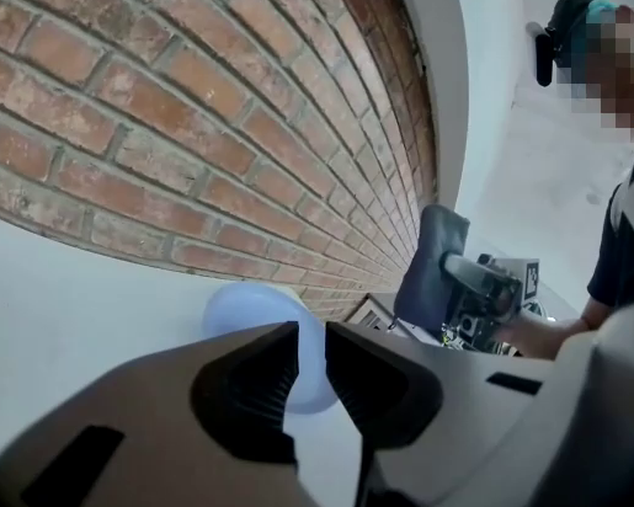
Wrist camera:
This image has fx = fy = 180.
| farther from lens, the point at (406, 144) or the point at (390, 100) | point at (406, 144) |
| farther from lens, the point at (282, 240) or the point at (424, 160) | point at (424, 160) |
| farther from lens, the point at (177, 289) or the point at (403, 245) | point at (403, 245) |
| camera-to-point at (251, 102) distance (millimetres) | 196 |
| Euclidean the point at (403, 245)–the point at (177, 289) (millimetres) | 1087 |
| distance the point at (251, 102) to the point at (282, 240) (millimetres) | 272 |
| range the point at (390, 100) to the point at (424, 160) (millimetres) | 364 |
